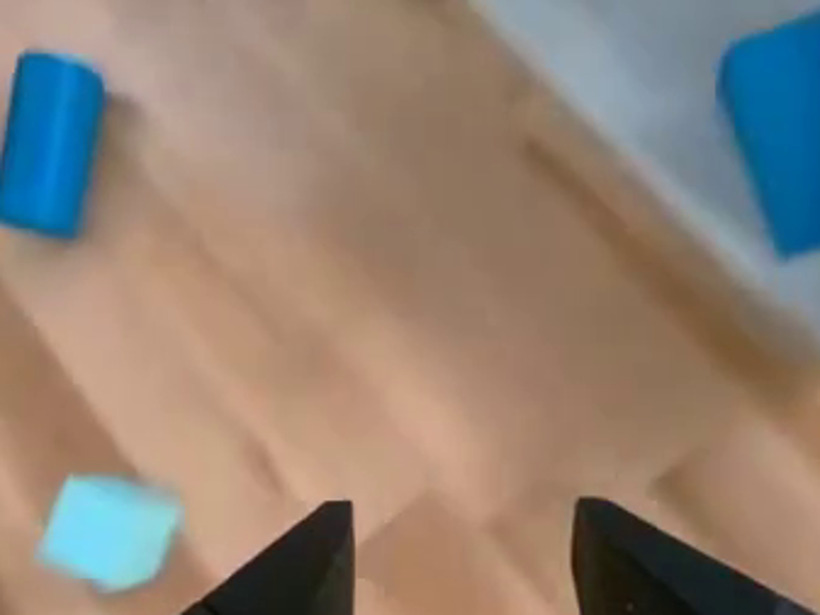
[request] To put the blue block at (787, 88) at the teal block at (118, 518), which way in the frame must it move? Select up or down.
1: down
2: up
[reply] 1: down
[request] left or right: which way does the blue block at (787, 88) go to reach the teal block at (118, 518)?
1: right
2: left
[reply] 2: left
